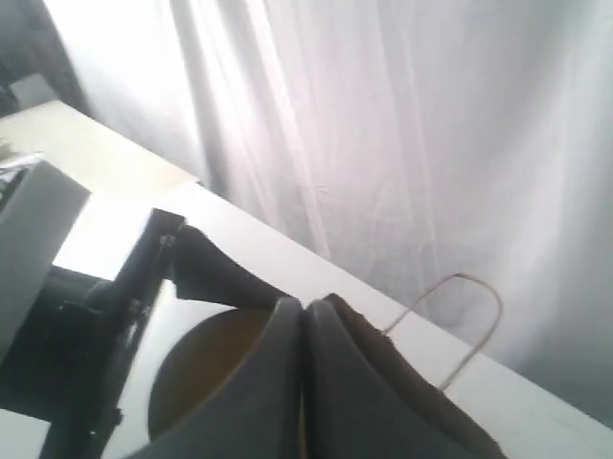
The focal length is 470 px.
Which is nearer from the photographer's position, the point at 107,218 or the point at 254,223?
the point at 254,223

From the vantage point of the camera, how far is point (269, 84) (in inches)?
39.29

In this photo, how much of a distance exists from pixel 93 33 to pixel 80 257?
1090 millimetres

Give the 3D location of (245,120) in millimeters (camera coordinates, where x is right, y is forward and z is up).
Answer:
(-149, 1163, 220)

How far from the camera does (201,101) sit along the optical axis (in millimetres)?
1326

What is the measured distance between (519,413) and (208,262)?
1.727 ft

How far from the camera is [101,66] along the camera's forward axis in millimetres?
1957

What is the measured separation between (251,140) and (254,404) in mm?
1143

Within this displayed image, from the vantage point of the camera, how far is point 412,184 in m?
0.785

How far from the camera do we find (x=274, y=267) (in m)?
0.930

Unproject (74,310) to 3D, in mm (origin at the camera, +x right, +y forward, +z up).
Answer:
(-91, 186, -39)

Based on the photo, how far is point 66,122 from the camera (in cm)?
206.0

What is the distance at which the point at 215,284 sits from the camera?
0.773 ft

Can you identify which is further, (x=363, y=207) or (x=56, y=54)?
(x=56, y=54)

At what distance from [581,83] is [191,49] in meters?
0.971

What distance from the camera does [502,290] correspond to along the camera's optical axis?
0.720 m

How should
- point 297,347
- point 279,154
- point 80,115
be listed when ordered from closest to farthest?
point 297,347 → point 279,154 → point 80,115
